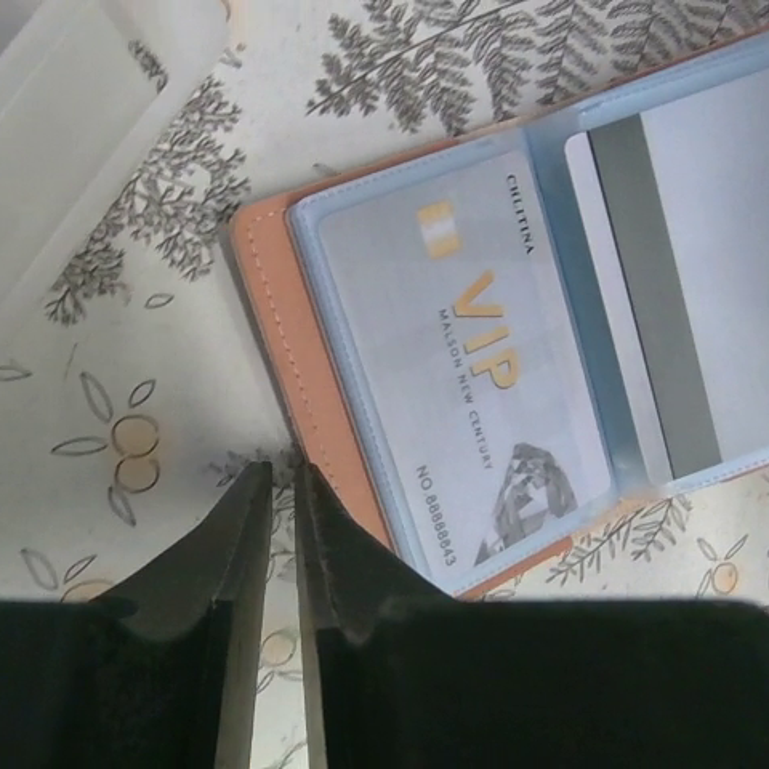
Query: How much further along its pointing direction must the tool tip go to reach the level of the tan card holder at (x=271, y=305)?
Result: ~23 mm
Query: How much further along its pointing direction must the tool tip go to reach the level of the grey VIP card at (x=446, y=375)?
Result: ~18 mm
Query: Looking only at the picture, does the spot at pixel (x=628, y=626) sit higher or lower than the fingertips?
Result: lower
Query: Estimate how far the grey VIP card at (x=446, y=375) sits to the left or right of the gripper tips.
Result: 35 mm right
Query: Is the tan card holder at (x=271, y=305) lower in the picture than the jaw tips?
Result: no
